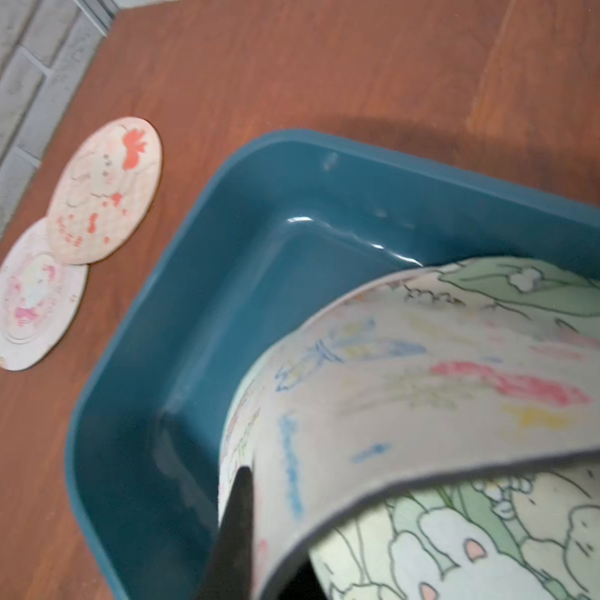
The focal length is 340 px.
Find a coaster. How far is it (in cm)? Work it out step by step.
Pixel: (105, 190)
Opposite edges: (71, 263), (138, 118)
Apparent size = √((138 − 71)² + (263 − 118)²) = 160 px
Real size ≈ 17.6 cm
Distance from the camera = focal length × real size ÷ apparent size = 340 × 17.6 ÷ 160 = 37.4 cm
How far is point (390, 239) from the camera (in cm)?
22.3
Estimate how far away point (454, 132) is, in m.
0.231
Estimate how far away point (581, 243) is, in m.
0.139
